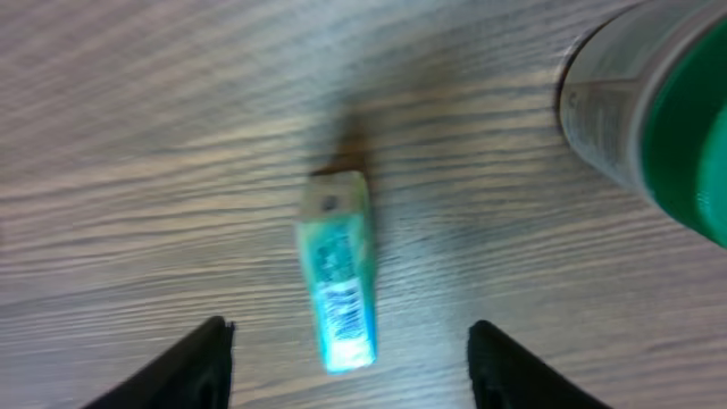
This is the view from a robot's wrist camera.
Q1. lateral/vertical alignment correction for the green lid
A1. Right 0.078 metres, up 0.050 metres.

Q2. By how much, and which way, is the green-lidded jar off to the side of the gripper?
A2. Right 0.079 metres.

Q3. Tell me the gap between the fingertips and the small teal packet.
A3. 0.047 metres.

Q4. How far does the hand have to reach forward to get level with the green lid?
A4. 0.016 metres.

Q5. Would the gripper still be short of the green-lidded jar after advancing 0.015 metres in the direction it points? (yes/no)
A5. Yes.

